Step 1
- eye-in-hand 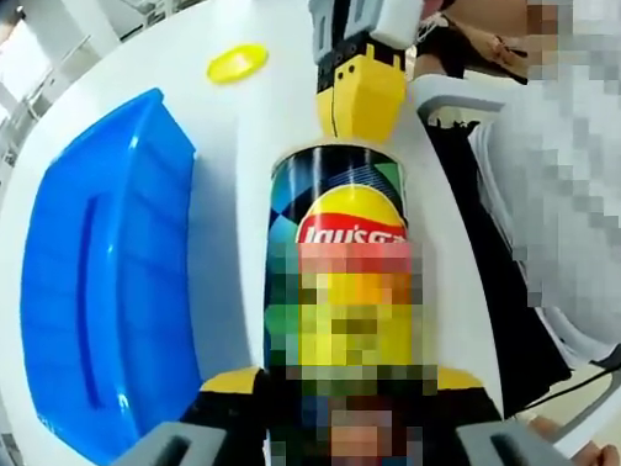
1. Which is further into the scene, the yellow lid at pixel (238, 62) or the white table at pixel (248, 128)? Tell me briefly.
Probably the yellow lid.
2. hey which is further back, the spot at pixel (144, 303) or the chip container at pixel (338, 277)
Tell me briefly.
The spot at pixel (144, 303) is the more distant one.
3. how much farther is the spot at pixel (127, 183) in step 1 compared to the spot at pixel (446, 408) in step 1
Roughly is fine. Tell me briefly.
The spot at pixel (127, 183) in step 1 is 5 cm farther back.
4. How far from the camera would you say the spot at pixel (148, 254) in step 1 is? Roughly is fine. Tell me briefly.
12 cm or so.
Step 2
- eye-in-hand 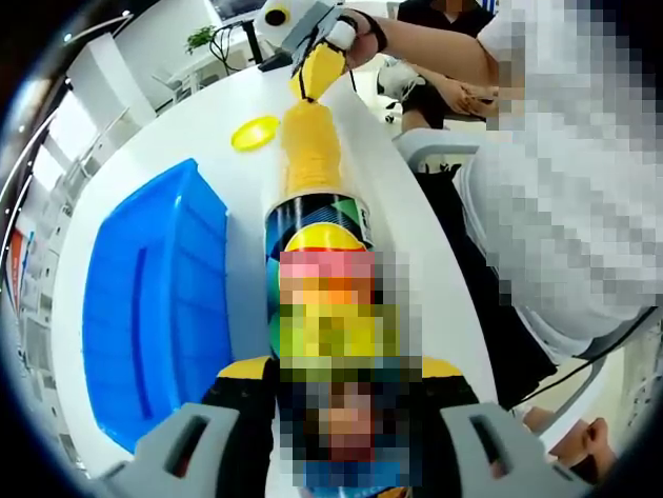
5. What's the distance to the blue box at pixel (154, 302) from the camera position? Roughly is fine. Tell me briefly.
Roughly 17 cm from the viewpoint.
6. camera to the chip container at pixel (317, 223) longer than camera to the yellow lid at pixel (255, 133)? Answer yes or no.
No.
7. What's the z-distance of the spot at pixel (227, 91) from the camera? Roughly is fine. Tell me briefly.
Estimated at 38 cm.
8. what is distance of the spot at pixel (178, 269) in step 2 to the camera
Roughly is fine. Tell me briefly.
About 11 cm.
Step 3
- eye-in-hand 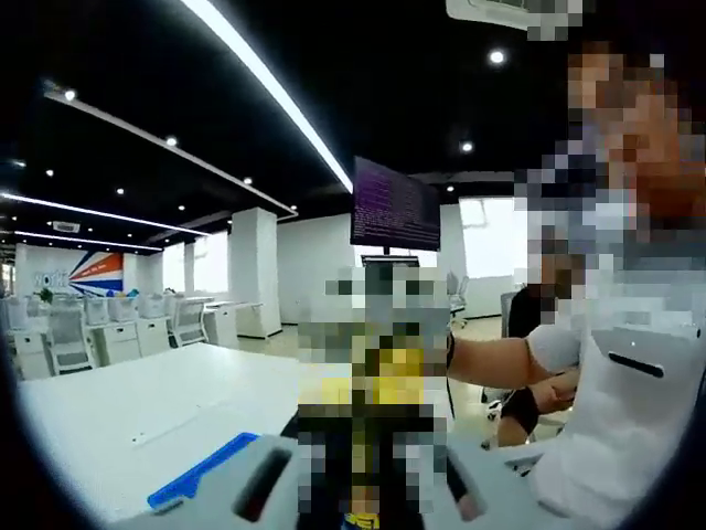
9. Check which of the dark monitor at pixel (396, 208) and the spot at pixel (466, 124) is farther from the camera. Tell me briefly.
My answer is the spot at pixel (466, 124).
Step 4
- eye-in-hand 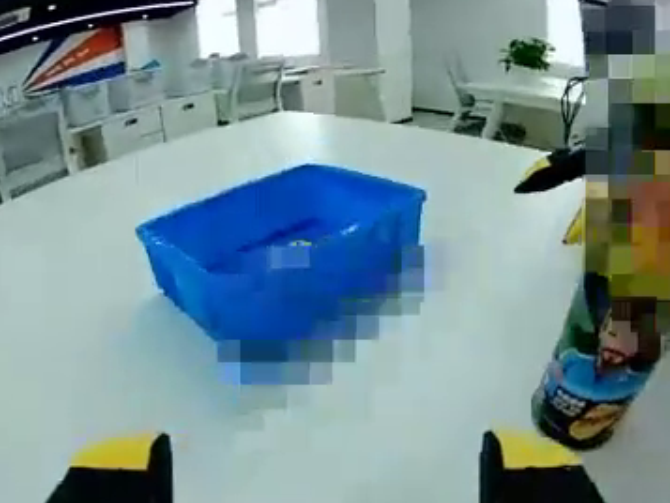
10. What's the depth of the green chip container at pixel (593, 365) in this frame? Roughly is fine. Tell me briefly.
The depth is 17 cm.
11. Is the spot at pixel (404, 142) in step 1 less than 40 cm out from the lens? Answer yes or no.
Yes.
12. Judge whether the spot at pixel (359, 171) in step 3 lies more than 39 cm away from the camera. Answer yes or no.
Yes.
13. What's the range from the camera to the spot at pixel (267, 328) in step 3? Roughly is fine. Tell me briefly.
Roughly 418 cm from the viewpoint.
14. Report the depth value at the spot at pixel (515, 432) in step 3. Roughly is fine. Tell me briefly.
Approximately 53 cm.
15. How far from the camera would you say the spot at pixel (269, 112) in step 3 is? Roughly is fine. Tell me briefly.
About 206 cm.
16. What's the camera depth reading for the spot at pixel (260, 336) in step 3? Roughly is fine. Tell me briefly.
About 396 cm from the camera.
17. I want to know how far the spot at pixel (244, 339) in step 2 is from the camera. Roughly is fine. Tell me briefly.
The spot at pixel (244, 339) in step 2 sits about 15 cm away.
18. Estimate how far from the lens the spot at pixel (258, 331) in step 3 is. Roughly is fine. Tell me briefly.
Estimated at 396 cm.
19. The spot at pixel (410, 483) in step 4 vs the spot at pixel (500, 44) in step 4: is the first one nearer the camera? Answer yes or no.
Yes.
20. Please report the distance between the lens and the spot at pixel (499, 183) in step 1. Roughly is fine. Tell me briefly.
Around 19 cm.
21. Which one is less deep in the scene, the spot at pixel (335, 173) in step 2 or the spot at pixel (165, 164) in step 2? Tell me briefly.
That's the spot at pixel (335, 173) in step 2.
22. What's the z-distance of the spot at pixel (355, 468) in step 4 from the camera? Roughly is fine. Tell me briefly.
The spot at pixel (355, 468) in step 4 sits about 21 cm away.
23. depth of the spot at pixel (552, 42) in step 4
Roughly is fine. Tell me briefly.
The spot at pixel (552, 42) in step 4 sits about 369 cm away.
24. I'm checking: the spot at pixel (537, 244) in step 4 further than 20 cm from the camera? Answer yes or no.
Yes.
